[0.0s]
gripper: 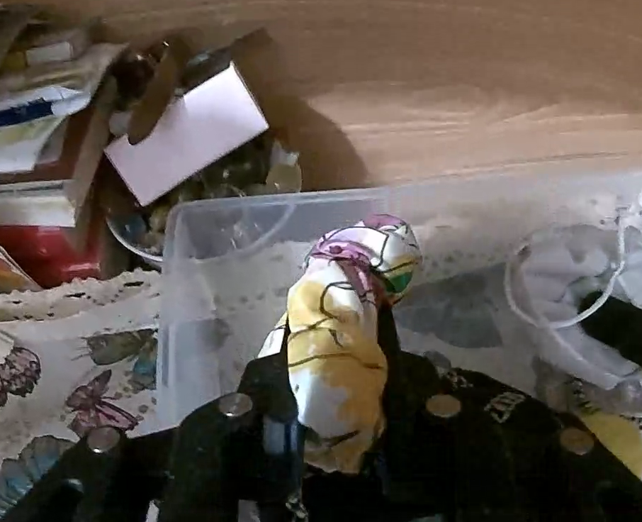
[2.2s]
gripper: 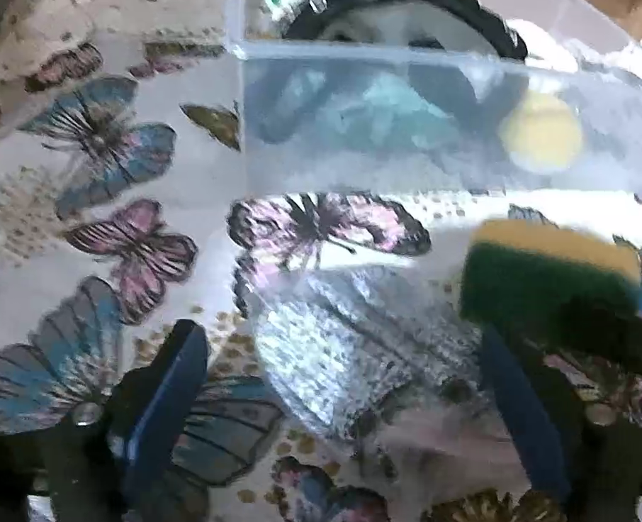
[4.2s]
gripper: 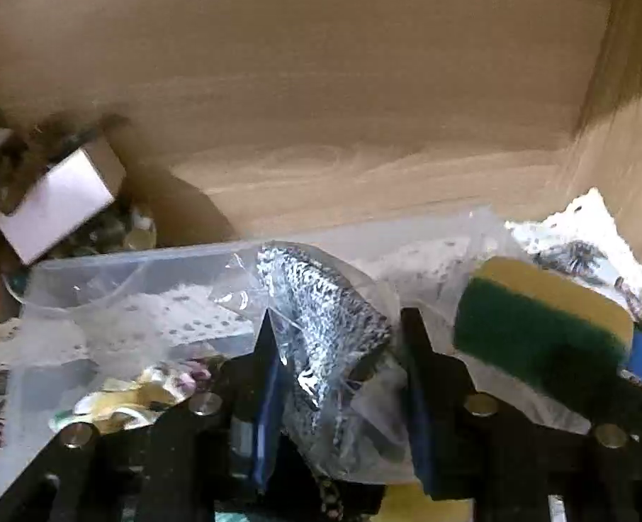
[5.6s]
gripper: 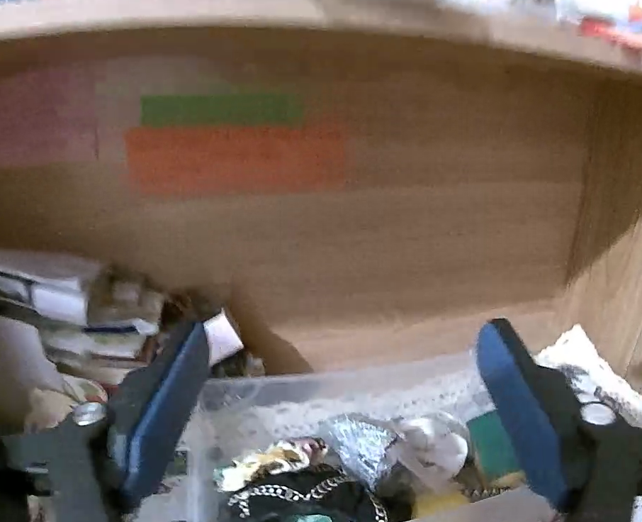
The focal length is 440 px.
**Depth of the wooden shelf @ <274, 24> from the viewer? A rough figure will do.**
Approximately 16 centimeters.

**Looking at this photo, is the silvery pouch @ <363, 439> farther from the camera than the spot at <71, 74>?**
No.

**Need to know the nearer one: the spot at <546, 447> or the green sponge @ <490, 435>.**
The spot at <546, 447>.

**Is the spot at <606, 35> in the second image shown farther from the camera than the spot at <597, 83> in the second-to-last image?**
No.

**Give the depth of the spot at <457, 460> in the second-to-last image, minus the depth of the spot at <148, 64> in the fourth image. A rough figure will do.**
-26 centimeters.

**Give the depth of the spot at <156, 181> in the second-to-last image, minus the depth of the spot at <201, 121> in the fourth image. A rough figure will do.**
-6 centimeters.

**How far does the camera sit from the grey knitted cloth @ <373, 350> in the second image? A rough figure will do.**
Approximately 14 centimeters.

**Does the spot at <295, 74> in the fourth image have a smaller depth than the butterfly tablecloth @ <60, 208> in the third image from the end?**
No.

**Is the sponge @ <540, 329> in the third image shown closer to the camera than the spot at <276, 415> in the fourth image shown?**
Yes.

